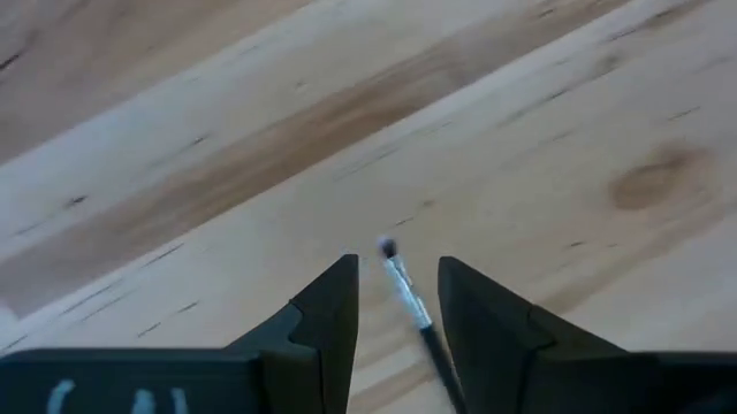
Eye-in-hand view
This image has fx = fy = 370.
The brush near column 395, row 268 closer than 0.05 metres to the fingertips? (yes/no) Yes
